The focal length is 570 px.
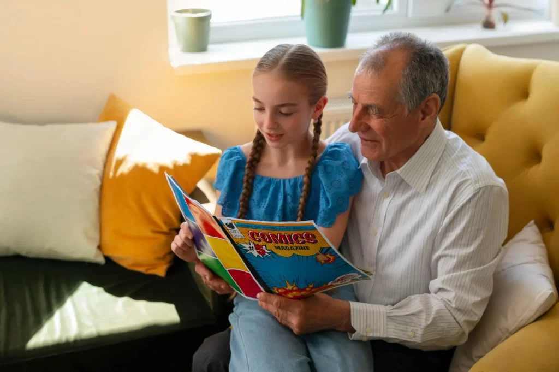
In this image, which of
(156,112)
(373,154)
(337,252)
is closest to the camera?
(337,252)

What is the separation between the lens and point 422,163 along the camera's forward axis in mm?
1352

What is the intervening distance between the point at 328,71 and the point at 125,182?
1.01 meters

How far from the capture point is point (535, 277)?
134cm

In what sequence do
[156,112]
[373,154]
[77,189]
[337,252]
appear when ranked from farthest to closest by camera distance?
[156,112] → [77,189] → [373,154] → [337,252]

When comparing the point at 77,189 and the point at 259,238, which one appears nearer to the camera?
the point at 259,238

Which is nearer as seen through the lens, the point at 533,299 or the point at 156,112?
the point at 533,299

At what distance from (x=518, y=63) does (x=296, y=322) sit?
3.22 ft

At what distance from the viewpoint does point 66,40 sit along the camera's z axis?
2.07 m

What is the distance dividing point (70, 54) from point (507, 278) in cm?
166

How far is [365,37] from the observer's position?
2.55 m

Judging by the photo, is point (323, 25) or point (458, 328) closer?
point (458, 328)

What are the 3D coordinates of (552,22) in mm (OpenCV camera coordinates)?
(1306, -783, 2730)

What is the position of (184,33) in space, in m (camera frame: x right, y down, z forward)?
(-0.38, -0.61, 2.27)

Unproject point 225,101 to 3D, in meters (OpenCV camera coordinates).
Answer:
(-0.22, -0.34, 2.31)

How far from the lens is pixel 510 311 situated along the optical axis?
131 cm

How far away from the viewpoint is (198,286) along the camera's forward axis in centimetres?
177

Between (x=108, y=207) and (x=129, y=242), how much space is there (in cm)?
14

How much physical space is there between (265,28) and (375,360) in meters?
1.64

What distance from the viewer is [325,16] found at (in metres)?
2.31

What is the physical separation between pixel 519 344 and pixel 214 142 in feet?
4.91

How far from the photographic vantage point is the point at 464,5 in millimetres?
2797

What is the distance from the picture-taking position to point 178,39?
2.32 meters
